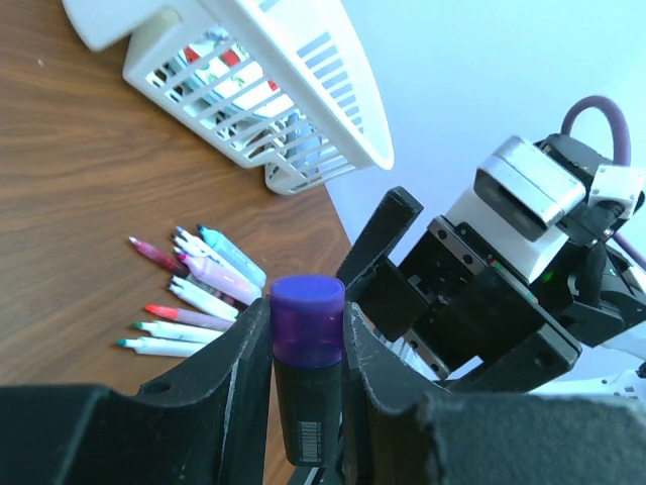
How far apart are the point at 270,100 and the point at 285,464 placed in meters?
0.365

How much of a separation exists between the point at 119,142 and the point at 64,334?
0.178 m

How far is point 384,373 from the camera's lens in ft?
0.266

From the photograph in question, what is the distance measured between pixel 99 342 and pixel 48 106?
7.41 inches

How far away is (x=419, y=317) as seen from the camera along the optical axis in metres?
0.246

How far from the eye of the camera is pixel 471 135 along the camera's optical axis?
0.683 m

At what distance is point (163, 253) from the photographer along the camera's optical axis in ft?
1.155

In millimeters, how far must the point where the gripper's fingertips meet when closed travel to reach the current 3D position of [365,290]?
116

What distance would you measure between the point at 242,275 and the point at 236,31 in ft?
0.759

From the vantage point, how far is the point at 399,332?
0.255 metres

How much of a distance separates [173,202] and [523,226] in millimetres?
318

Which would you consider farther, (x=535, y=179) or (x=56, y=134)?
(x=56, y=134)

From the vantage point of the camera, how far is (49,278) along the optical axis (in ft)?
0.864

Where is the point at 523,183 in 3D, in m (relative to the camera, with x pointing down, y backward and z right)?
(-0.028, -0.173, 0.086)

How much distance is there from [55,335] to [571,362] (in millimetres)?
301

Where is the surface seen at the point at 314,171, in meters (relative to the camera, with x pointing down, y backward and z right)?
(-0.096, -0.511, -0.020)

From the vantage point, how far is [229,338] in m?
0.102

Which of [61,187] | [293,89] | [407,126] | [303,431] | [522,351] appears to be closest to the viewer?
[303,431]

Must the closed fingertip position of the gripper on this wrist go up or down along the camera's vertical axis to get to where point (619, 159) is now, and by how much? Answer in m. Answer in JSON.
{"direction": "up", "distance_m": 0.069}

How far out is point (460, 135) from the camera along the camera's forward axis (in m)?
0.690

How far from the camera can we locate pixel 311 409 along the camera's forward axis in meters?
0.158

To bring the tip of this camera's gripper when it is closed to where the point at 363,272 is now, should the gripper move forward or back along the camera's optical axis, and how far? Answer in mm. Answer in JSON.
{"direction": "forward", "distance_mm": 87}

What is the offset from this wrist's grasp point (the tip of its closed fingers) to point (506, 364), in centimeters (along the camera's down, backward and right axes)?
(3.6, -5.0, 9.8)

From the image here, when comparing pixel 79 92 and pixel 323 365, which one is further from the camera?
pixel 79 92

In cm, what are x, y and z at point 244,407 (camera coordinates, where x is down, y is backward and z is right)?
(3.4, -8.3, -1.8)

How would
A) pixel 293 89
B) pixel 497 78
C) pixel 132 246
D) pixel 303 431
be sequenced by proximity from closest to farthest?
pixel 303 431 → pixel 132 246 → pixel 293 89 → pixel 497 78

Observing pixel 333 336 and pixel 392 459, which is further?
pixel 333 336
